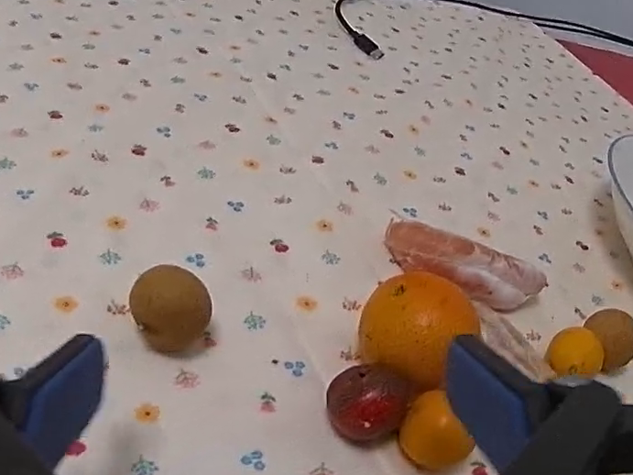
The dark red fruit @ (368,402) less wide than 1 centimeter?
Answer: no
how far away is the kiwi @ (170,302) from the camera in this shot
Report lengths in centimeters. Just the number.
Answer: 20.6
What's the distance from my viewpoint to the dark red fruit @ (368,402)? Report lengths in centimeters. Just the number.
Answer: 19.8
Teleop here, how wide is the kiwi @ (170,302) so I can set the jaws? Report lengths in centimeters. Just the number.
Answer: 2.4
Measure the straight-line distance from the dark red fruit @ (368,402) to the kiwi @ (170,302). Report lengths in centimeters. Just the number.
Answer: 6.8
